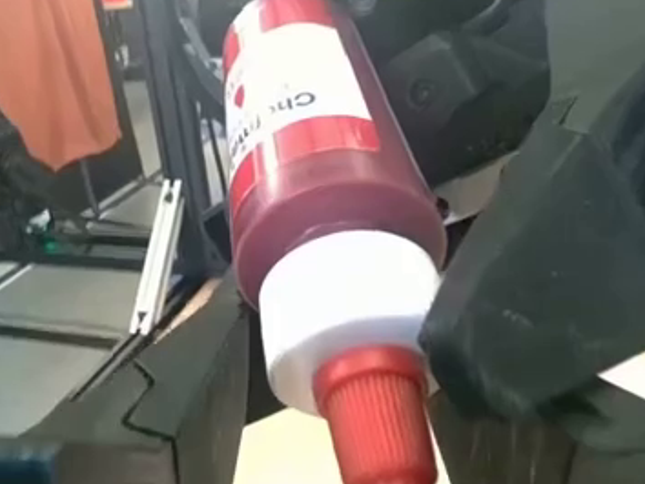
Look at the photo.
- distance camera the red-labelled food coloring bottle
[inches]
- Around 4in.
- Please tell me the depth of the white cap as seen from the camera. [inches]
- Close to 4in.
